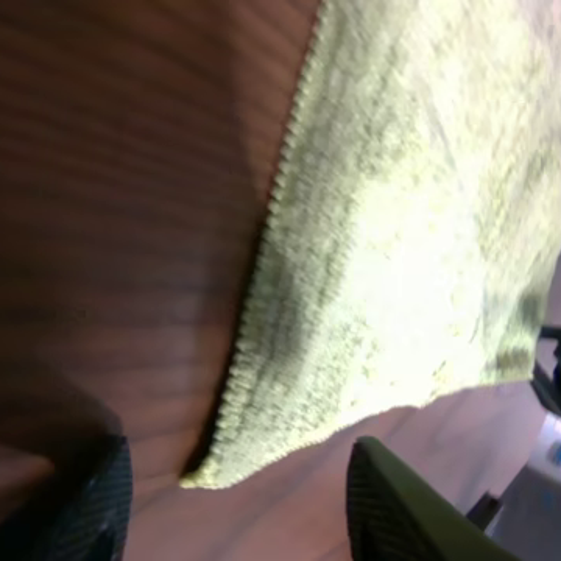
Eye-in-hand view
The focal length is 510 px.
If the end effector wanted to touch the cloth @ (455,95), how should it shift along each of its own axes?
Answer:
right 6.7 cm, up 5.6 cm, forward 8.7 cm
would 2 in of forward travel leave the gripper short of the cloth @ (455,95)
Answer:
yes
